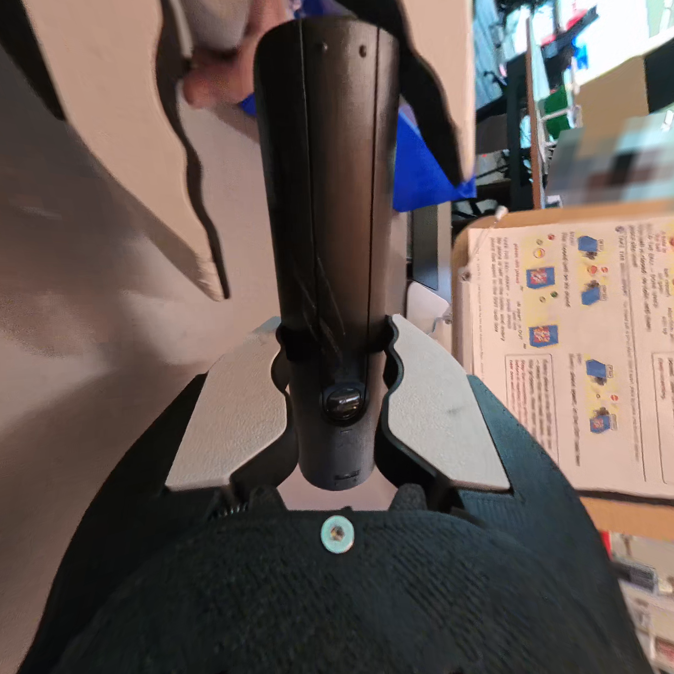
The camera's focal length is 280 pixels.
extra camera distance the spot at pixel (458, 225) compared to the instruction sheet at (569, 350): 196.6 cm.
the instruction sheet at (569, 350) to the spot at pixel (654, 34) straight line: 691.8 cm.
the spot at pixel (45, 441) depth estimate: 14.7 cm.
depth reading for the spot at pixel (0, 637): 13.3 cm.
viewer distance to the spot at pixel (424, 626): 4.0 cm.
